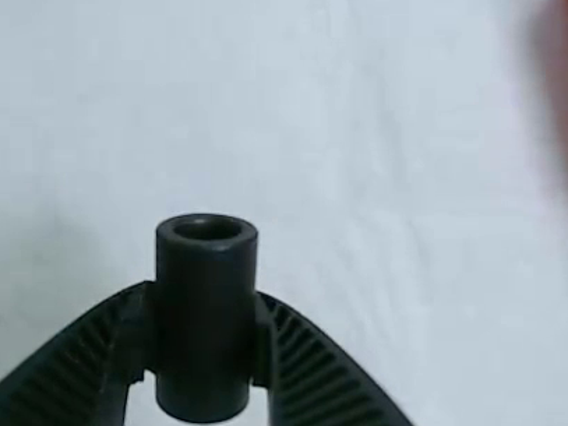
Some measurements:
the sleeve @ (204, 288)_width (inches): 0.8
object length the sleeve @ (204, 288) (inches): 1.7
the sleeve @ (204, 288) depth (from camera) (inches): 4.8
